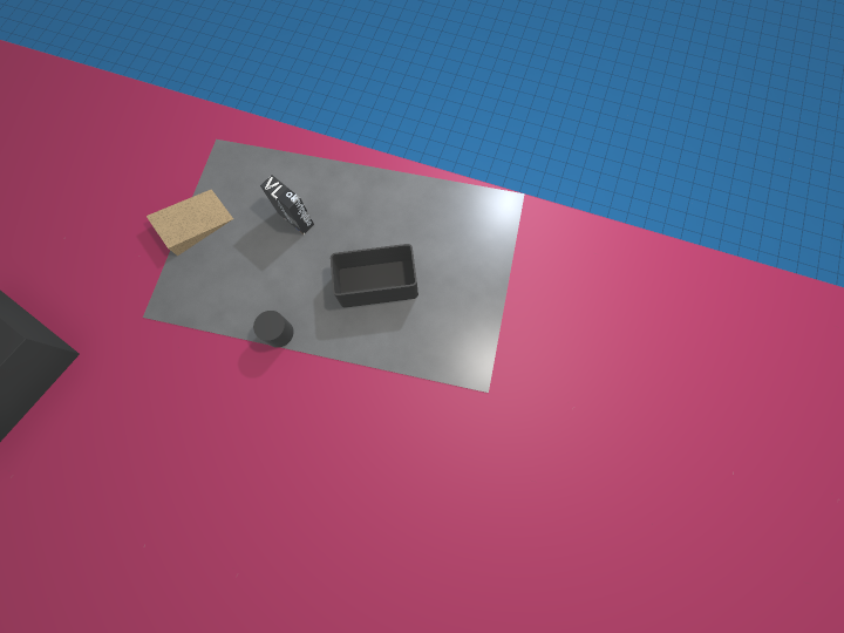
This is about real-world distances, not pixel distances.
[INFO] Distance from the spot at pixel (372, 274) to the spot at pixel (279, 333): 12 cm
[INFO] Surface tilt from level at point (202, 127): 0°
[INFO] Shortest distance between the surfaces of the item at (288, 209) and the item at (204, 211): 5 cm
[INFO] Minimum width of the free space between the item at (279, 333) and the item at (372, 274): 6 cm
